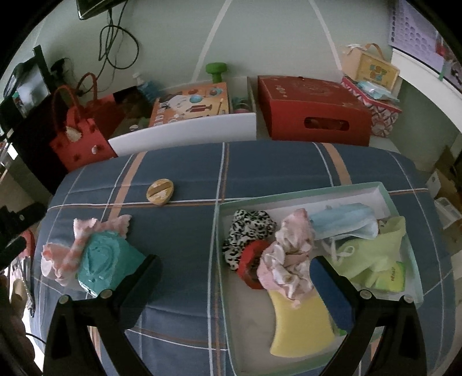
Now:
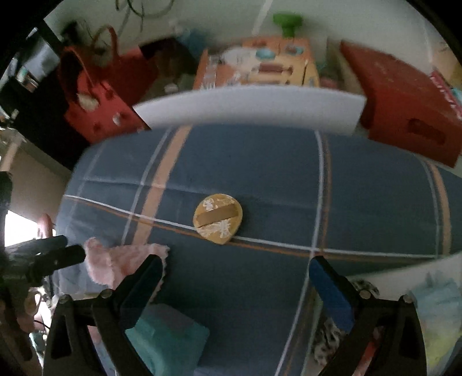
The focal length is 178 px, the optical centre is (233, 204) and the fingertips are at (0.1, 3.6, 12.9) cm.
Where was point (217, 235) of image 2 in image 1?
[159, 198]
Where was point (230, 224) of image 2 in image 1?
[166, 191]
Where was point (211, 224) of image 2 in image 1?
[156, 194]
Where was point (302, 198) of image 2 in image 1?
[210, 176]
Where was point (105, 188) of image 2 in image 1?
[87, 194]
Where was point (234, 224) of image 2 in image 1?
[169, 191]
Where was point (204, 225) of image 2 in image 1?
[152, 195]
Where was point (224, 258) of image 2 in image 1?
[164, 213]
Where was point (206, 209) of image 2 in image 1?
[153, 187]
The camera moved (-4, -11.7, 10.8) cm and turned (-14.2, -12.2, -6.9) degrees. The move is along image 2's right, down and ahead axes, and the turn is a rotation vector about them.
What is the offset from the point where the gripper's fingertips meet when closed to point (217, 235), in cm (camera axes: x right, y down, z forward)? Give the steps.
Match in image 1: (159, 198)
Lens distortion: small
Corrected for the turn = (159, 198) rotated by (14.2, 12.2, 6.9) degrees = (202, 148)
Parallax in y = 148 - 235 = -87 px
Pixels from centre = 148 - 204 = -56 px
Depth = (focal length · move down - pixels from centre · move ahead) / parallax = (178 · (-11.7) - (-56) · 10.8) / (-87) = (-2082.6 - (-604.8)) / (-87) = -1477.8 / (-87) = 17.0 cm
Right of the camera = (x - centre x) · depth / focal length = (217 - 233) · 17.0 / 178 = -1.5 cm
Down from the camera = (y - centre y) · depth / focal length = (235 - 204) · 17.0 / 178 = 3.0 cm
Offset = (right, down, depth) - fingertips = (-1.5, 3.0, 17.0) - (0.1, 3.6, 12.9) = (-1.6, -0.6, 4.1) cm
Would the fingertips close on that exact spot? no
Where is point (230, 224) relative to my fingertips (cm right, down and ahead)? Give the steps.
Match in image 1: (166, 191)
Lens distortion: small
Corrected for the turn = (166, 191) rotated by (14.2, 12.2, 6.9) degrees = (209, 141)
Parallax in y = 141 - 224 = -83 px
Pixels from centre = 141 - 204 = -63 px
Depth = (focal length · move down - pixels from centre · move ahead) / parallax = (178 · (-11.7) - (-63) · 10.8) / (-83) = (-2082.6 - (-680.4)) / (-83) = -1402.2 / (-83) = 16.9 cm
Right of the camera = (x - centre x) · depth / focal length = (230 - 233) · 16.9 / 178 = -0.3 cm
Down from the camera = (y - centre y) · depth / focal length = (224 - 204) · 16.9 / 178 = 1.9 cm
Offset = (right, down, depth) - fingertips = (-0.3, 1.9, 16.9) - (0.1, 3.6, 12.9) = (-0.4, -1.7, 4.0) cm
Would the fingertips close on that exact spot? no
